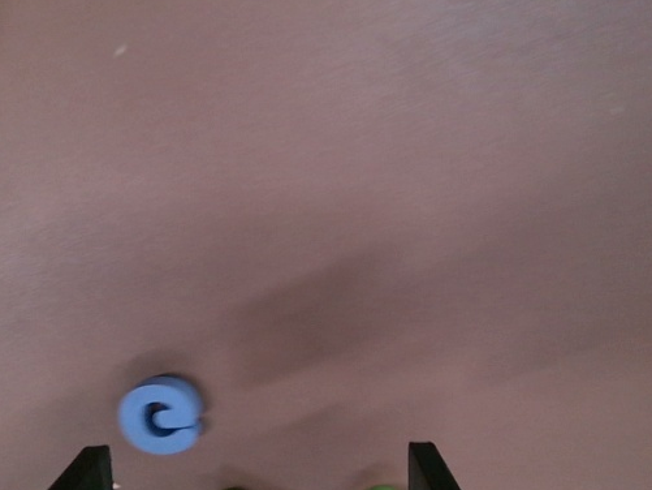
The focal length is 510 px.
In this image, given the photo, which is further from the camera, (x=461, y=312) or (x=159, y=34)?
(x=461, y=312)

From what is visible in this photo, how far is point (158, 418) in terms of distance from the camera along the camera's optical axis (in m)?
0.194

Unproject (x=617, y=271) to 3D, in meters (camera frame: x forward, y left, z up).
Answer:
(0.194, -0.109, -0.010)

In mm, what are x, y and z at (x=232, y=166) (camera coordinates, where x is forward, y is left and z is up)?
(183, 34, 29)

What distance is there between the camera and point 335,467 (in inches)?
8.15

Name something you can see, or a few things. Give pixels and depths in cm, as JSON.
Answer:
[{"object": "blue round letter", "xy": [162, 416], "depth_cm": 19.3}]

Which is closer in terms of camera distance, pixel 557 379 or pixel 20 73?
pixel 20 73

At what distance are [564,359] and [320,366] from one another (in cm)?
9.5

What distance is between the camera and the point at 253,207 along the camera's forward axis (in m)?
0.186

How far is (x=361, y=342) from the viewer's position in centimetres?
19.7

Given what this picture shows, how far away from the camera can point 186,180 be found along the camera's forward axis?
0.184 m

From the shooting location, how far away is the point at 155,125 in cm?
18.0

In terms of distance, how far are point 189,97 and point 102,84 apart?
1.24 inches

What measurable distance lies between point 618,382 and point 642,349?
0.051 ft

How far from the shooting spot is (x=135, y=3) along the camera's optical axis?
0.173 metres

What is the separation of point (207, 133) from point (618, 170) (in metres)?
0.148

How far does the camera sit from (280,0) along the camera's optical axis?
6.85 inches
